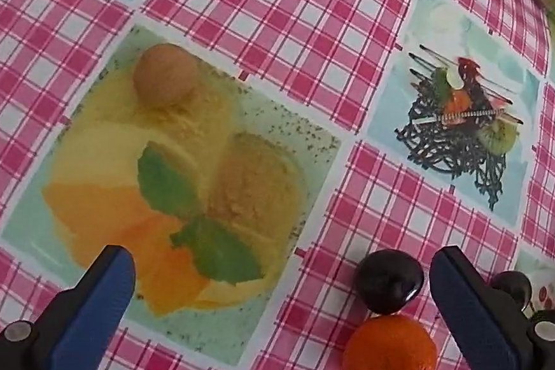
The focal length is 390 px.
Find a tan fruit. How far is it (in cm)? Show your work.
Location: (163, 75)
Edge pixels: (132, 76), (202, 76)
Apparent span = 202 - 132 = 70 px
Physical span ≈ 2.9 cm
Distance = focal length * physical span / apparent span = 390 * 2.9 / 70 = 16.2 cm
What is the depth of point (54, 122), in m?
0.150
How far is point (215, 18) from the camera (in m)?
0.184
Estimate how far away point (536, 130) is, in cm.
22.8
